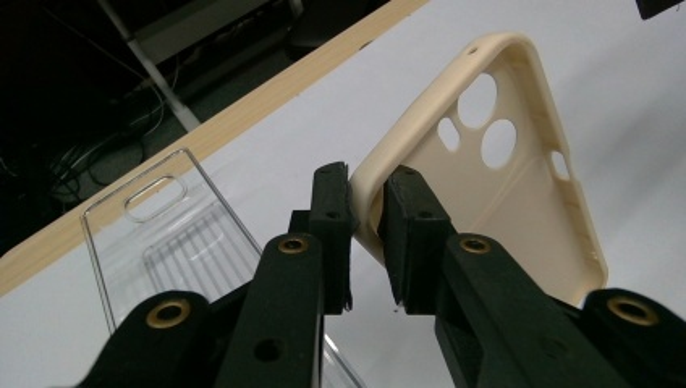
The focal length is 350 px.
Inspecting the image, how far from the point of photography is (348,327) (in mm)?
252

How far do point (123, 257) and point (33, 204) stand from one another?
4.336ft

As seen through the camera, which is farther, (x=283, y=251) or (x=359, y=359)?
(x=359, y=359)

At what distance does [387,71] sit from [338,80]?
6.0 cm

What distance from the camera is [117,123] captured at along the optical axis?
1.51 metres

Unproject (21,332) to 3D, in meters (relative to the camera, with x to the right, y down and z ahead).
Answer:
(-0.287, 0.123, 0.312)

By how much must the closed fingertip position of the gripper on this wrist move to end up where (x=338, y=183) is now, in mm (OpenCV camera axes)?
(-11, -5, -12)

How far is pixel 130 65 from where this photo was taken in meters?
1.59

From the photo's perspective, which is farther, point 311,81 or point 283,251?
point 311,81

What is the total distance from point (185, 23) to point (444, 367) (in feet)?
5.34

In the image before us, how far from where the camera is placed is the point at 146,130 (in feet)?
5.21

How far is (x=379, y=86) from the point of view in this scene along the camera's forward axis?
0.41 m

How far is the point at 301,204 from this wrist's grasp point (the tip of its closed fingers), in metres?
0.22

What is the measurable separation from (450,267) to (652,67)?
407mm

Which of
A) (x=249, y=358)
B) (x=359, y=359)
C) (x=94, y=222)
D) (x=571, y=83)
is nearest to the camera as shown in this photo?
(x=249, y=358)

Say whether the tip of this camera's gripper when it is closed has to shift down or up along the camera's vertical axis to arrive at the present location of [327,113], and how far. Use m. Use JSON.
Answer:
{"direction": "up", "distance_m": 0.094}

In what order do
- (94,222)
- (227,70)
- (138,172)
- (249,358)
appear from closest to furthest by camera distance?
(249,358)
(94,222)
(138,172)
(227,70)

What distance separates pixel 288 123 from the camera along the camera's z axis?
408 millimetres

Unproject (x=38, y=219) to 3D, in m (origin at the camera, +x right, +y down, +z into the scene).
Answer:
(-1.102, 0.090, 1.259)

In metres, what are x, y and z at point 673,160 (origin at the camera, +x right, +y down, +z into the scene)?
(0.261, -0.026, 0.274)

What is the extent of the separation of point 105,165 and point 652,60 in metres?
1.75

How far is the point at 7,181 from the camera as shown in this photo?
4.354 feet

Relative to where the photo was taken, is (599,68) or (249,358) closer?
(249,358)

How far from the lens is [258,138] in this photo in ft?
1.32

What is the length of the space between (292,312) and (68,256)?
0.41m

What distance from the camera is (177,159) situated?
42.8 cm

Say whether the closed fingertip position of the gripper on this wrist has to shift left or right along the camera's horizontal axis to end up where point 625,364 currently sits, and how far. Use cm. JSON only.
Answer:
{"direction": "right", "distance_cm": 3.4}
